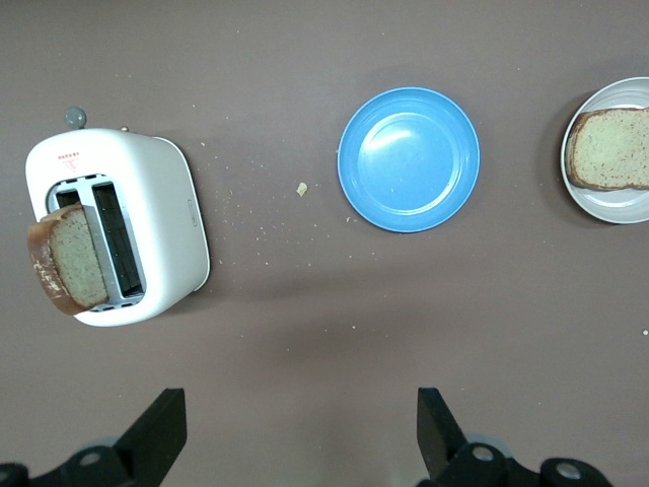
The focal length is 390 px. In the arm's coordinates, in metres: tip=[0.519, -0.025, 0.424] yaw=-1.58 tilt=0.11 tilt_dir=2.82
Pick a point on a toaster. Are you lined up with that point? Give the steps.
Toaster: pixel (129, 178)
Going straight down, the gripper lands at: (330, 234)
Error right in the image ≈ -0.212 m
Error up in the image ≈ 0.090 m
Image right, in the arm's axes = (cos(yaw), sin(yaw)) = (cos(-1.58), sin(-1.58)) = (-0.009, -1.000)
Image up, in the arm's axes = (-sin(yaw), cos(yaw)) = (1.000, -0.009)
Move = error right · image right + error up · image up = -0.212 · (-0.009, -1.000) + 0.090 · (1.000, -0.009) = (0.092, 0.211) m
Target = tip + move = (0.519, -0.025) + (0.092, 0.211) = (0.611, 0.186) m
Distance to move = √(0.092² + 0.211²) = 0.230 m
Lined up (within 0.02 m)? 0.230 ≥ 0.02, so no
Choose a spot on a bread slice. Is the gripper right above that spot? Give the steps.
Bread slice: pixel (59, 242)
Going straight down, the gripper lands at: (330, 234)
Error right in the image ≈ -0.258 m
Error up in the image ≈ 0.029 m, ignoring height (the point only appears below the landing spot because of the viewpoint)
Image right, in the arm's axes = (cos(yaw), sin(yaw)) = (cos(-1.58), sin(-1.58)) = (-0.009, -1.000)
Image up, in the arm's axes = (-sin(yaw), cos(yaw)) = (1.000, -0.009)
Move = error right · image right + error up · image up = -0.258 · (-0.009, -1.000) + 0.029 · (1.000, -0.009) = (0.031, 0.258) m
Target = tip + move = (0.519, -0.025) + (0.031, 0.258) = (0.550, 0.233) m
Distance to move = √(0.031² + 0.258²) = 0.260 m
Lined up (within 0.02 m)? 0.260 ≥ 0.02, so no
